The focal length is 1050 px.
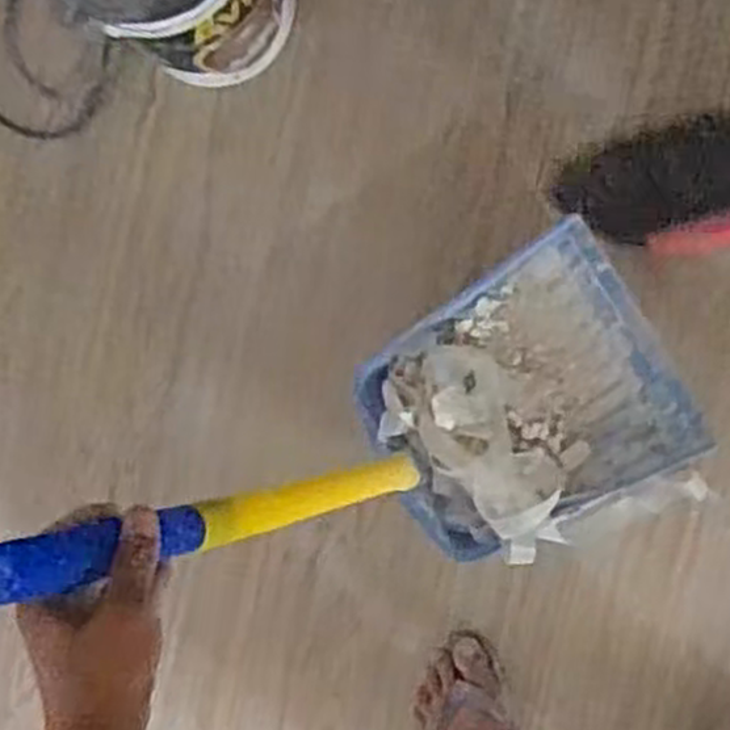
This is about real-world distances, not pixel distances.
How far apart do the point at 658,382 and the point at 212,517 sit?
1.619 ft

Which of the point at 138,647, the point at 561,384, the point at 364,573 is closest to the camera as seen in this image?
the point at 138,647

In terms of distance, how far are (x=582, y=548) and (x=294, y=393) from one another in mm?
349

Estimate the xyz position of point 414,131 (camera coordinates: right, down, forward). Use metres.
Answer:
(0.055, -0.238, 1.110)

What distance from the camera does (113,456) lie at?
1154mm

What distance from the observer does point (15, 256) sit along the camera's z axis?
3.843 ft

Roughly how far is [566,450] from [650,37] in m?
0.440

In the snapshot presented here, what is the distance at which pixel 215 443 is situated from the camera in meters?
1.156

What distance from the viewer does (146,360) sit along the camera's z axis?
1.158 metres

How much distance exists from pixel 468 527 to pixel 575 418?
5.99 inches

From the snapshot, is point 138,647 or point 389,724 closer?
point 138,647

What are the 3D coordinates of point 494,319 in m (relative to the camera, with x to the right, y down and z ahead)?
(0.128, -0.043, 1.025)

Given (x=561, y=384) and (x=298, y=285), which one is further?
(x=298, y=285)

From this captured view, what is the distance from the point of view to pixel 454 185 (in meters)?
1.117

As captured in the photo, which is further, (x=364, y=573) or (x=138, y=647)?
(x=364, y=573)

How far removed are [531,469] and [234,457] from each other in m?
0.339

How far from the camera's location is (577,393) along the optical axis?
101.3cm

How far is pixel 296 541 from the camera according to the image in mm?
1124

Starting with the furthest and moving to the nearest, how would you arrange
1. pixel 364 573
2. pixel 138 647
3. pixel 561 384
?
pixel 364 573
pixel 561 384
pixel 138 647

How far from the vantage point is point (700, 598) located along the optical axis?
1.056 meters

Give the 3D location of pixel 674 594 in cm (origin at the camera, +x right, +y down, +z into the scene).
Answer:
(32.6, 24.2, 106.3)

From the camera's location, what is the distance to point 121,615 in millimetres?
572

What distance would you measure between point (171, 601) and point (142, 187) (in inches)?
17.17
